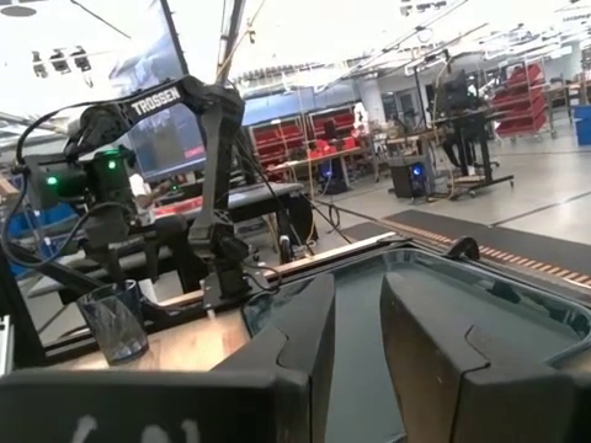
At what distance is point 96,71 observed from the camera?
4.153m

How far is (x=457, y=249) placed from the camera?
2.311 feet

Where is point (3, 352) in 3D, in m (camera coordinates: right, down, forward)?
(-0.447, 0.201, 0.634)

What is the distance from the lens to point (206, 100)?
73.4 centimetres

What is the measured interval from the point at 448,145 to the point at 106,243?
536.1 cm

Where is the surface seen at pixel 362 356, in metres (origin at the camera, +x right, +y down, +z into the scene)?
(0.085, 0.169, 0.496)

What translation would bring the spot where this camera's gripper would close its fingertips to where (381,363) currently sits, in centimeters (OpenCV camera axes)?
(8.6, 15.1, 36.3)

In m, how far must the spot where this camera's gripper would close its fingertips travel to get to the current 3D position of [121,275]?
0.623

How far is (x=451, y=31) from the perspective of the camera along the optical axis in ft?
17.530

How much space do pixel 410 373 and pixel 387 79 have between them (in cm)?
596.3

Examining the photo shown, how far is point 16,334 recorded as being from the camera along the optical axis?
67.3 cm

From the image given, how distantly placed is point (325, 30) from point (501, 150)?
10.930ft

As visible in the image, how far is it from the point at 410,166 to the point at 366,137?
2.384ft

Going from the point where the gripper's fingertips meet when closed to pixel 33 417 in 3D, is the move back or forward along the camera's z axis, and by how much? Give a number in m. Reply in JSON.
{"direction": "back", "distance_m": 0.072}

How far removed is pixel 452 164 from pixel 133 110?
5.373 meters

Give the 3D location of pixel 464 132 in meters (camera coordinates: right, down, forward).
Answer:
(2.286, -1.203, 5.241)

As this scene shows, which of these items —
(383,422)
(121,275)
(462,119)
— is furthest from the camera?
(462,119)

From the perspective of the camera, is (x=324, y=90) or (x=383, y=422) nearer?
(x=383, y=422)

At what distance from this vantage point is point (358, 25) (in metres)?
5.314

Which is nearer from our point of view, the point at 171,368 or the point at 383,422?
the point at 383,422

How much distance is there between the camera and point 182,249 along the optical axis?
3.760 ft

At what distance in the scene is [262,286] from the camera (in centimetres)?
76.3

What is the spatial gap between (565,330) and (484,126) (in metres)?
5.410

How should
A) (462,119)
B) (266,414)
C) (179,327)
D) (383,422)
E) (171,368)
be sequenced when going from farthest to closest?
(462,119), (179,327), (171,368), (383,422), (266,414)

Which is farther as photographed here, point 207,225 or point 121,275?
point 207,225

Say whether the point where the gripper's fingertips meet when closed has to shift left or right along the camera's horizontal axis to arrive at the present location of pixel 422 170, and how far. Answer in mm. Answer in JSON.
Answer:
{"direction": "right", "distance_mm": 1692}

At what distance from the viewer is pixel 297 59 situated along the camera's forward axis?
5.306 metres
